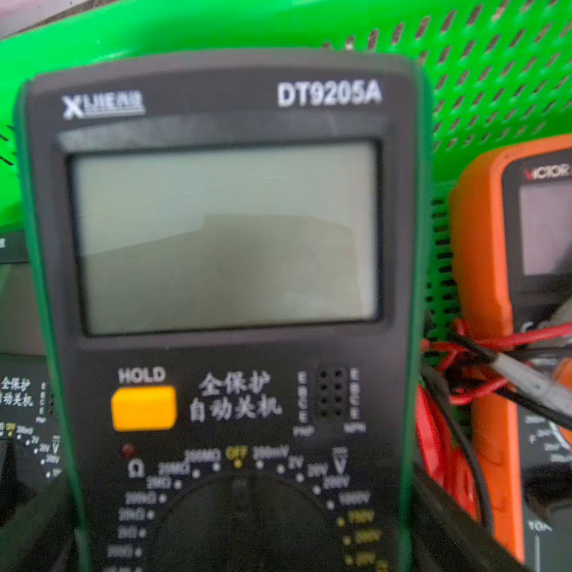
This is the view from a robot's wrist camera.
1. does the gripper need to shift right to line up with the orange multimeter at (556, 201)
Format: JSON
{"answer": true}
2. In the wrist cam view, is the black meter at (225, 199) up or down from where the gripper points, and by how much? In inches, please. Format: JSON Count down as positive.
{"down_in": -2.9}
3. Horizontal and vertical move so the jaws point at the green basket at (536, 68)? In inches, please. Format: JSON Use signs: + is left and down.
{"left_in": -4.1, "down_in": -4.0}
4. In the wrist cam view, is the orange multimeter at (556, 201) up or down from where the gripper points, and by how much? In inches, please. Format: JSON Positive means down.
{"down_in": -2.4}
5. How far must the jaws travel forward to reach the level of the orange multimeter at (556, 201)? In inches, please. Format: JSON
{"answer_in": 2.2}
